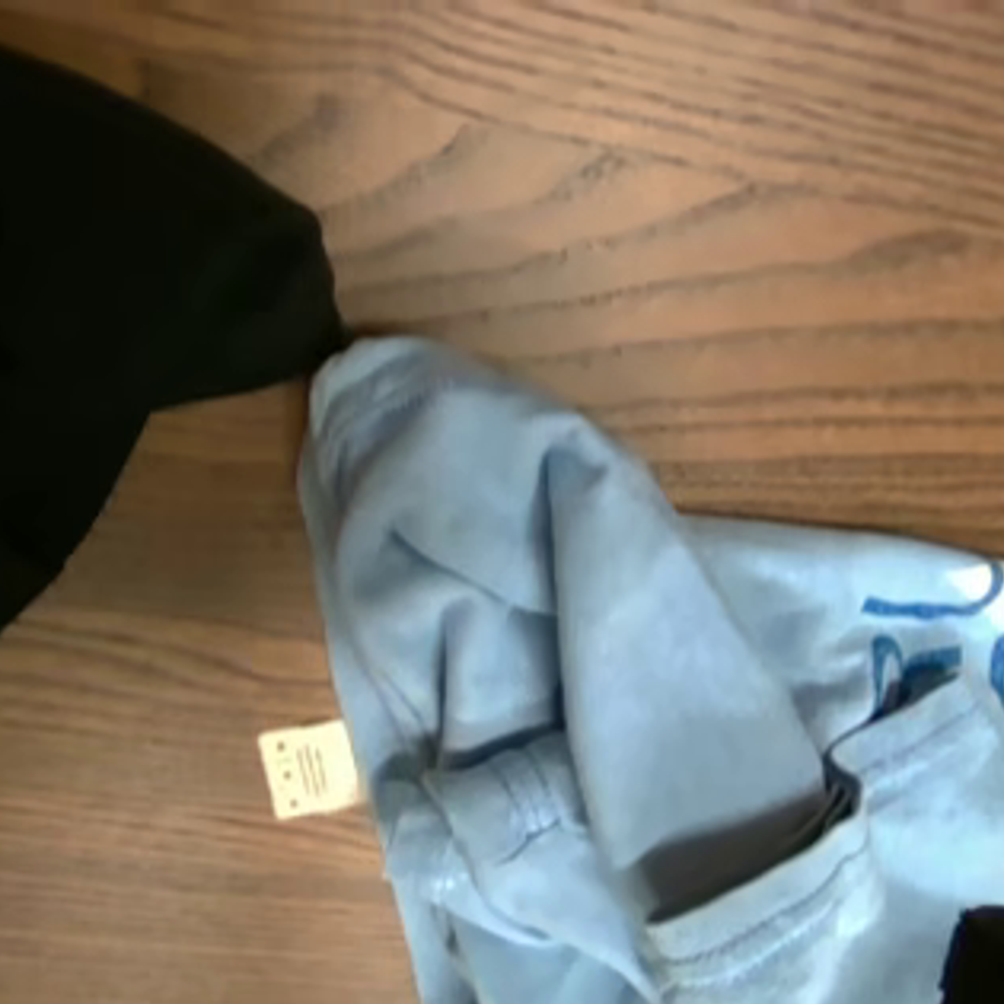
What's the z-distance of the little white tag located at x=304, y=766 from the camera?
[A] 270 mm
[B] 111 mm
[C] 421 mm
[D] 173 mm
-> [A] 270 mm
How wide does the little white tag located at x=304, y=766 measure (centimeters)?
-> 2.3 cm.
